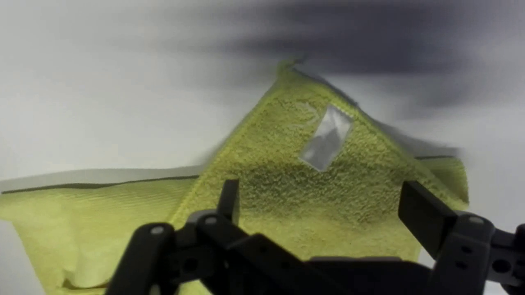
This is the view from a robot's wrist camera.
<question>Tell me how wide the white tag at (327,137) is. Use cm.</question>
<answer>1.9 centimetres.</answer>
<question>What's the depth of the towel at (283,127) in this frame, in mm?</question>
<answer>182 millimetres.</answer>
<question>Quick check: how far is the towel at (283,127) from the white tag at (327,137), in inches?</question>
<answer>1.1 inches.</answer>
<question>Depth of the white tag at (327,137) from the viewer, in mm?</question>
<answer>183 millimetres.</answer>
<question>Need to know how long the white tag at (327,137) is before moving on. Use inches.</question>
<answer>1.5 inches.</answer>
